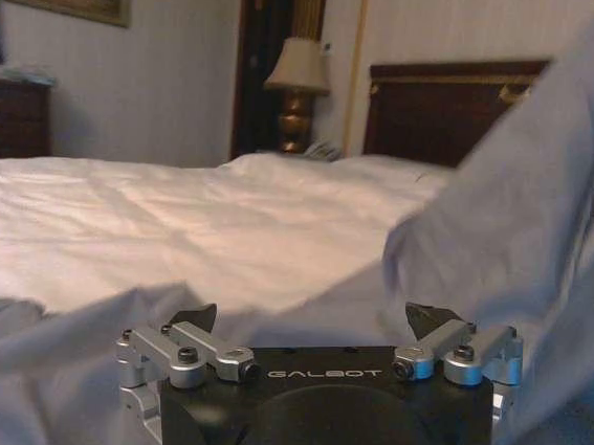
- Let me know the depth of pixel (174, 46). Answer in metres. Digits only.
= 3.446
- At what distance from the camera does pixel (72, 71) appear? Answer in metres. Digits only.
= 3.048
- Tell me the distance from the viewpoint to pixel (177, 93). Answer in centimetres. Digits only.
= 356.7
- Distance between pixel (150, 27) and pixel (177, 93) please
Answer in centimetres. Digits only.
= 55.3
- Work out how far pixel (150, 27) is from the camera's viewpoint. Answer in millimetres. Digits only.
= 3292
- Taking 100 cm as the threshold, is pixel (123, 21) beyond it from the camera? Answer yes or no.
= yes
